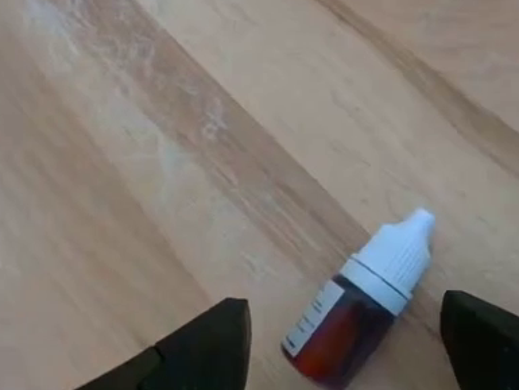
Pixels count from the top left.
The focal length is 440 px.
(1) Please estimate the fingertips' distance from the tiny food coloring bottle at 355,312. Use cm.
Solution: 1.5 centimeters
